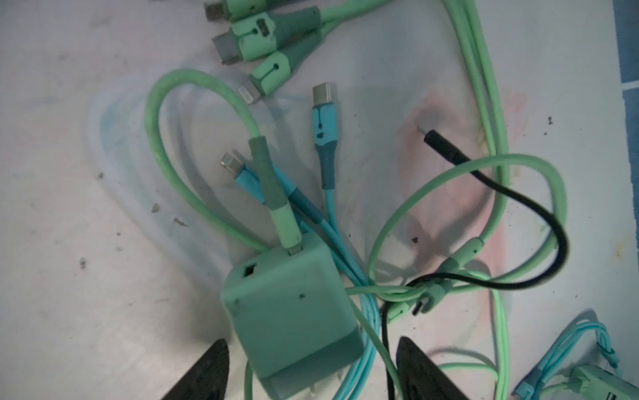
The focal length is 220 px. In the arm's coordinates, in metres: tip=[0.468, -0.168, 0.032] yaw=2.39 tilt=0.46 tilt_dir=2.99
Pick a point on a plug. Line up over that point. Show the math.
Plug: at (290, 312)
Spot straight below the gripper: (308, 348)
Error right in the image: about -0.010 m
Error up in the image: about 0.024 m
Image right, in the arm's axes = (cos(yaw), sin(yaw)) = (cos(2.39), sin(2.39)) = (-0.731, 0.683)
Image up, in the arm's axes = (-sin(yaw), cos(yaw)) = (-0.683, -0.731)
Move = error right * image right + error up * image up = -0.010 * (-0.731, 0.683) + 0.024 * (-0.683, -0.731) = (-0.009, -0.024) m
New position = tip + move = (0.468, -0.168) + (-0.009, -0.024) = (0.459, -0.192) m
Distance to move = sqrt((-0.009)^2 + (-0.024)^2) = 0.026 m
Lined up before moving (within 0.02 m)? 0.026 >= 0.02, so no
